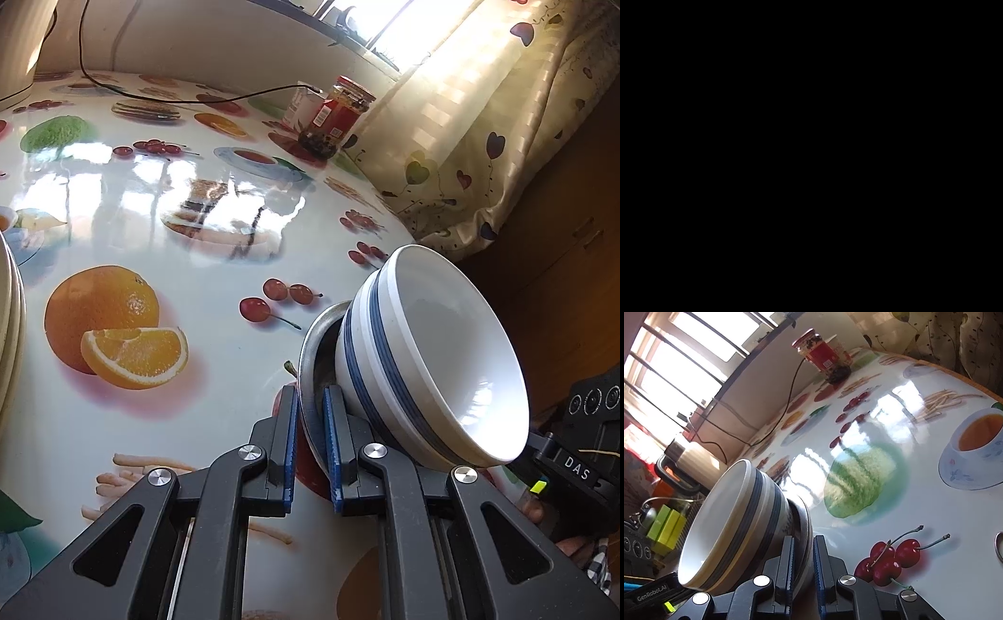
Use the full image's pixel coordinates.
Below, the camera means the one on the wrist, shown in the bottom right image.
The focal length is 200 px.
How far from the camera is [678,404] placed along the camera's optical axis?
674 mm

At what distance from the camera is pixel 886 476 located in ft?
0.521

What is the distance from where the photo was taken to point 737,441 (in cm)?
75.6

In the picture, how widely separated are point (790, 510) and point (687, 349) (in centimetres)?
81.0

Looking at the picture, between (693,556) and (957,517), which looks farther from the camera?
(693,556)

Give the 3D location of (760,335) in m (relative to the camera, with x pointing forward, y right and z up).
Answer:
(0.573, -0.174, 0.465)

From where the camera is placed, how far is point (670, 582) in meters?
0.113

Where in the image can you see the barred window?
(699, 339)

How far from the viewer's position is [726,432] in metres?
0.739

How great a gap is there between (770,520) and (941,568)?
4.12 inches

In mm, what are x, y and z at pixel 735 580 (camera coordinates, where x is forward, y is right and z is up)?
(99, -47, -69)

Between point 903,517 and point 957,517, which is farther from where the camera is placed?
point 903,517

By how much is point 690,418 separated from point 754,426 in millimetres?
288

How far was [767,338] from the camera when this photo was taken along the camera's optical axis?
0.545m

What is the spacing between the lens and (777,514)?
119 millimetres

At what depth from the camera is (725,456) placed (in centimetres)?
78.9

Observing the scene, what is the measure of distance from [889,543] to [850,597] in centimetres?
6.5

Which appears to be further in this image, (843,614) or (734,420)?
(734,420)
